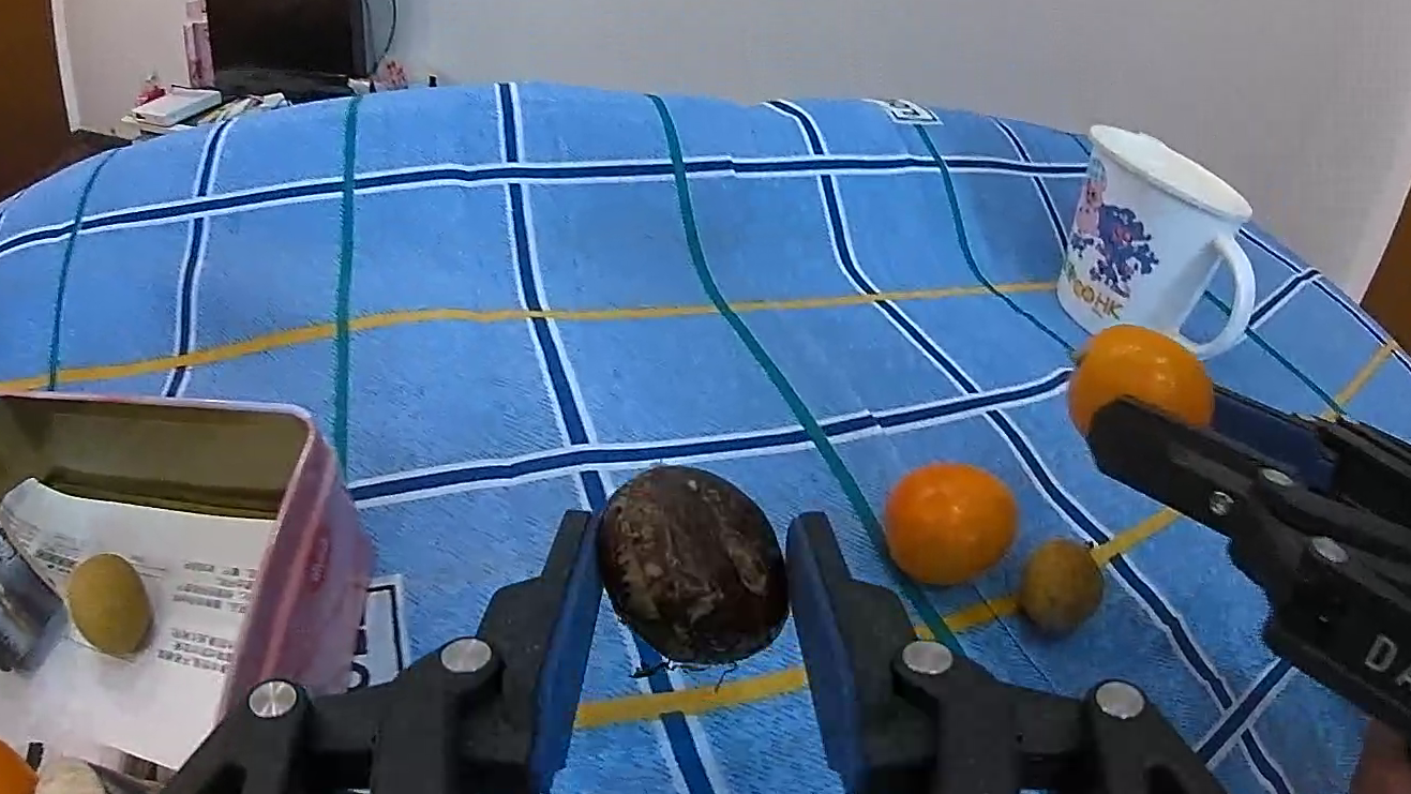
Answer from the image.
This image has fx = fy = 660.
Quick check: width of the dark brown fruit at pixel (691,563) (centimeters)?
=> 3.1cm
Say the depth of the blue checked cloth. Measure in centimeters.
=> 26.0cm
What's the depth to the small yellow-brown fruit at pixel (1060,593) (centimeters)?
=> 15.3cm
